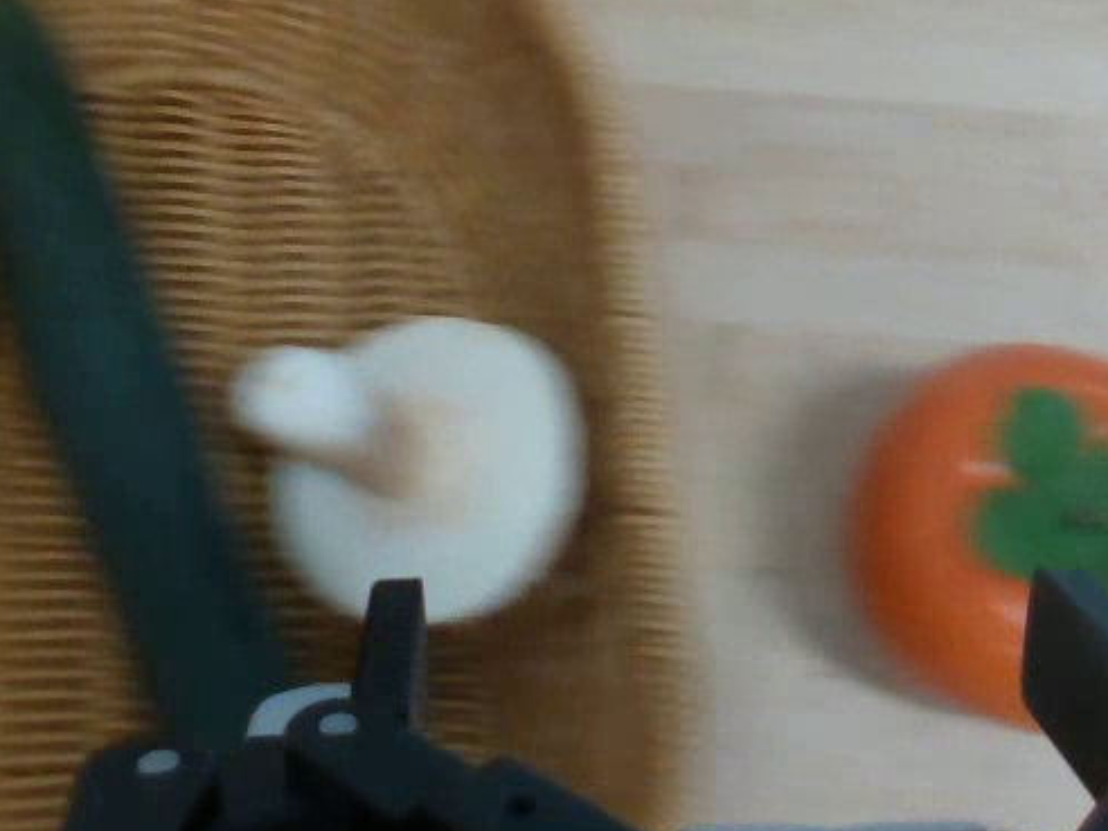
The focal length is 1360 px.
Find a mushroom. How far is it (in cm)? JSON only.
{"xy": [433, 462], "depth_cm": 31.2}
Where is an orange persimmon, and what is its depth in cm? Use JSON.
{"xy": [1016, 521], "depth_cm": 28.8}
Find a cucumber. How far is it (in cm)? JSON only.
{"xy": [95, 415], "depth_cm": 31.8}
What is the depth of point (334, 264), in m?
0.37
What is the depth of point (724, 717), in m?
0.34
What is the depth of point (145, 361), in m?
0.32
